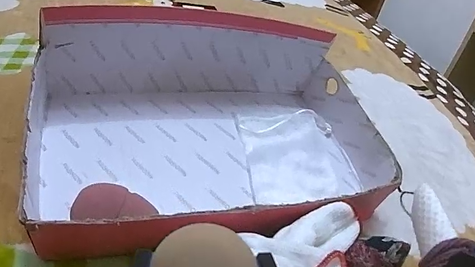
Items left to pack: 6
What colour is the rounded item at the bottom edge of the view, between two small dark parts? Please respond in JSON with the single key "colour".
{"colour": "tan"}
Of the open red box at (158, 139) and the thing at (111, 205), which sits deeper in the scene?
open red box
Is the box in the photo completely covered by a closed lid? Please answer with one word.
No
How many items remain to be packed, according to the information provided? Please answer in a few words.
6 items
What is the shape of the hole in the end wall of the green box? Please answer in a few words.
The box is red; its hole is round.
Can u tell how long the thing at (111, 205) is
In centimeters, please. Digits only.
4.6
